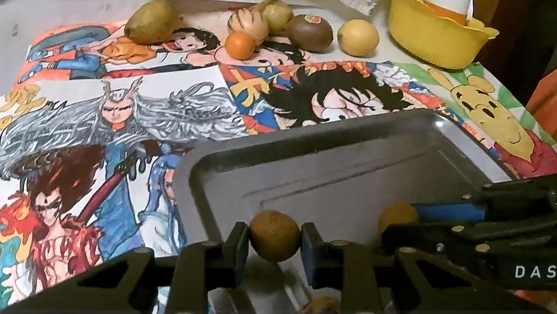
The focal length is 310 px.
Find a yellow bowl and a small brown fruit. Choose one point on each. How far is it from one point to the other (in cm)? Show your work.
Yellow bowl: pixel (434, 41), depth ≈ 41.8 cm
Small brown fruit: pixel (274, 236), depth ≈ 13.9 cm
Gap in the image plane ≈ 33.3 cm
Depth gap = 41.8 - 13.9 = 27.9 cm
Distance = √(gap in the image plane² + depth gap²) = √(33.3² + 27.9²) = 43.4 cm
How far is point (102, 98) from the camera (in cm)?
25.7
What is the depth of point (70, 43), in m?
0.31
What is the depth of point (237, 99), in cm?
28.9
